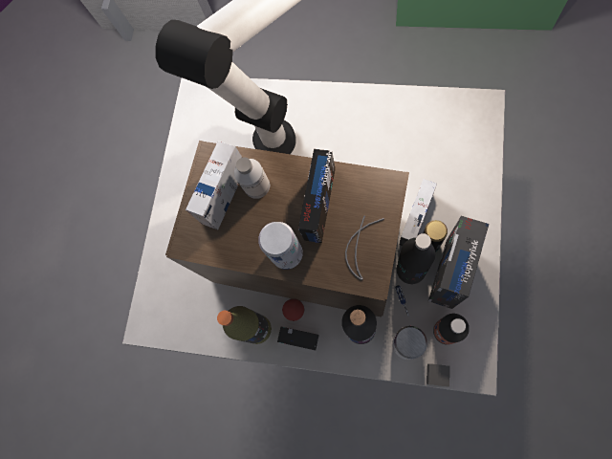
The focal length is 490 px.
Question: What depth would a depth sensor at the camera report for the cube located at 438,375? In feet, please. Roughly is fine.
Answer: 4 feet

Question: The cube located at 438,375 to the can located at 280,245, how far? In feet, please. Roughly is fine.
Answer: 2 feet

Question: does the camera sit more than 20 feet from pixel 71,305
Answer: nope

